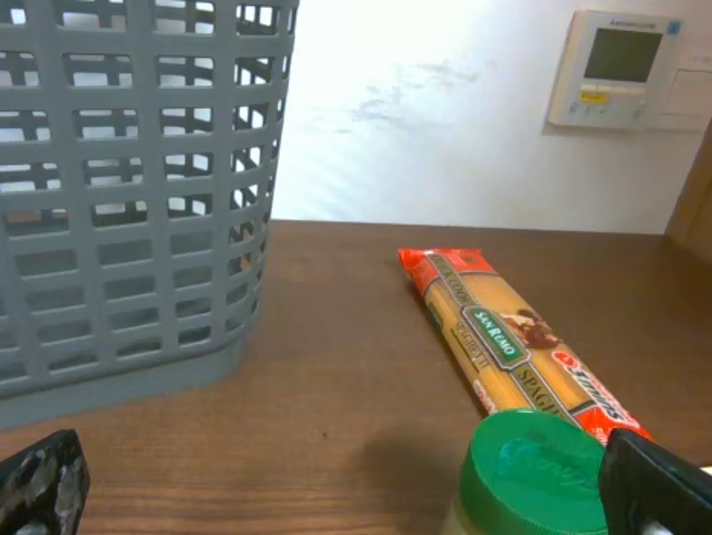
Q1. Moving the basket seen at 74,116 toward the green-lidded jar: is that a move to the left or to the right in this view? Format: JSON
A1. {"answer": "right"}

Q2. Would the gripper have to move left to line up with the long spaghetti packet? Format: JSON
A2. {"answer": false}

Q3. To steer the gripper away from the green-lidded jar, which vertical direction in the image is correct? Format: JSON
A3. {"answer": "up"}

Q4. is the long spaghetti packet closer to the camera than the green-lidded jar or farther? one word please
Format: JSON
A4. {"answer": "farther"}

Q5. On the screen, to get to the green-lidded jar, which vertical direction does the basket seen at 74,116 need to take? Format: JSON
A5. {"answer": "down"}

